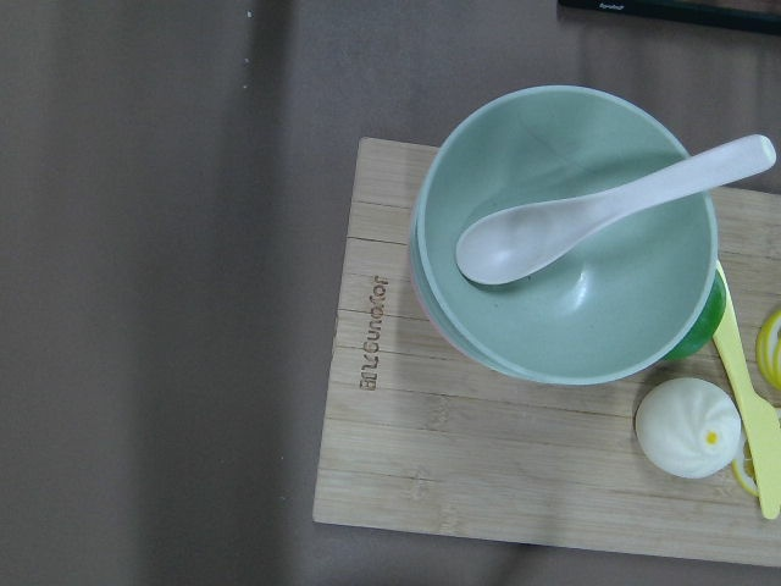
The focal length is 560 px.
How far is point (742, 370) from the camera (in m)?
0.36
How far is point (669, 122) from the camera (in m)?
0.37
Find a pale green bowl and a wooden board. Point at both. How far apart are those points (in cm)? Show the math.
Pale green bowl: at (601, 314), depth ~ 29.1 cm
Wooden board: at (452, 446), depth ~ 35.2 cm
Offset in the image plane ~ 11.0 cm
Depth offset = 35.2 - 29.1 = 6.1 cm
Straight-line distance = sqrt(offset in the image plane**2 + depth offset**2) = sqrt(11.0**2 + 6.1**2) = 12.6 cm
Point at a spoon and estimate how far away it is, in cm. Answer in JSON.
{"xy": [516, 241], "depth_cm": 29.1}
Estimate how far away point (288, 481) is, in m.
0.35
